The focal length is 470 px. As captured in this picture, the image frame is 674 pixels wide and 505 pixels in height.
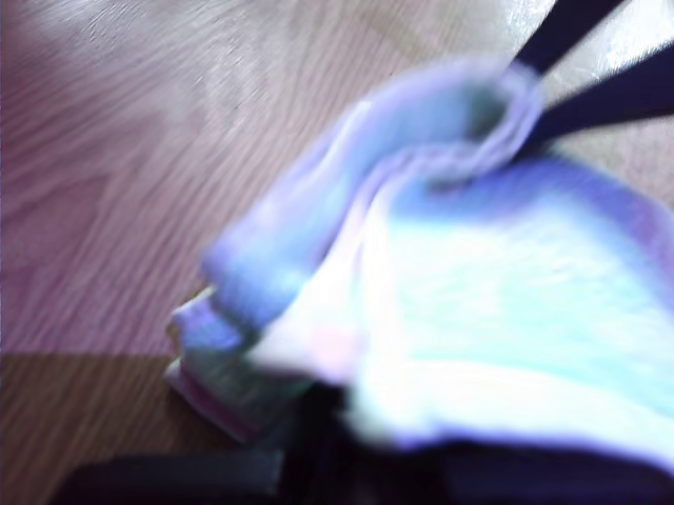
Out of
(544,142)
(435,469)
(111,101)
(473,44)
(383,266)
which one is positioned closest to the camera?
(435,469)

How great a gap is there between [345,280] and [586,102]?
0.08 m

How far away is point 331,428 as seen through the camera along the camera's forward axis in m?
0.09

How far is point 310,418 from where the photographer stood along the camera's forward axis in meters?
0.09

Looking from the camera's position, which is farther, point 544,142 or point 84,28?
point 84,28

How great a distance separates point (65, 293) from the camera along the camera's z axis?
13.5cm

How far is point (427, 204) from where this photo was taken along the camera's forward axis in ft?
0.40

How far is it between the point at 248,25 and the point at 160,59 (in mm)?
46

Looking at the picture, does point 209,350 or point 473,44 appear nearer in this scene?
point 209,350

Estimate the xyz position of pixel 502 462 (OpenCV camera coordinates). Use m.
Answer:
(0.019, 0.024, 0.056)

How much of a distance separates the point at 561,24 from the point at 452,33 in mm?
137

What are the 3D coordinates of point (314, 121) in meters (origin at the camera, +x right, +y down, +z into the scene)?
(-0.012, -0.055, 0.193)

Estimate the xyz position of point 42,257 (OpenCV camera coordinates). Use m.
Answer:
(-0.087, 0.000, 0.139)

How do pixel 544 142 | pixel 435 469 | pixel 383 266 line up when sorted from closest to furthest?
pixel 435 469 < pixel 383 266 < pixel 544 142

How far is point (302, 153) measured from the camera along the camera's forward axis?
7.18 inches

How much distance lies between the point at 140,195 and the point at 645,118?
14.9 cm

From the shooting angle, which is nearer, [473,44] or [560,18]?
[560,18]

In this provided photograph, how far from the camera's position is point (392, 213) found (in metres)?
0.12

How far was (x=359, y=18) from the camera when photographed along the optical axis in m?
0.24

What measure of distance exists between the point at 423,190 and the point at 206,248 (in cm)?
7.2

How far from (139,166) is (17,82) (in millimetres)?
58

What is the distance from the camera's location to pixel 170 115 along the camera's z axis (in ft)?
0.58

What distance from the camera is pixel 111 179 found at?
158 mm
